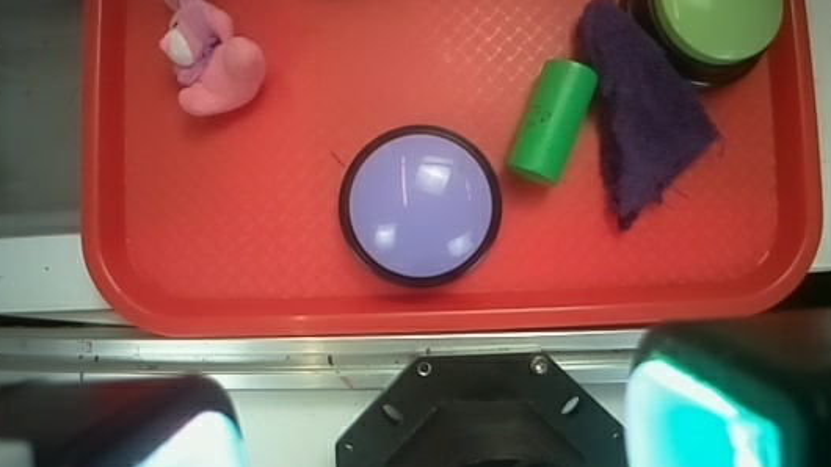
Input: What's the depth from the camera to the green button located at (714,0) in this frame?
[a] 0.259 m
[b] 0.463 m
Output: a
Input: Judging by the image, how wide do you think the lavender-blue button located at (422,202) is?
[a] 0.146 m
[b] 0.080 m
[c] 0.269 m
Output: b
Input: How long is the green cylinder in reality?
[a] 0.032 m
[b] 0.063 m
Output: b
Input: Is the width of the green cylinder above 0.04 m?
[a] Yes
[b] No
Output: b
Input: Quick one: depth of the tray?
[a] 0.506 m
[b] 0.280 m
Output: b
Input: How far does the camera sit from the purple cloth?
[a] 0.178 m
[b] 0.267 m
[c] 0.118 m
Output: b
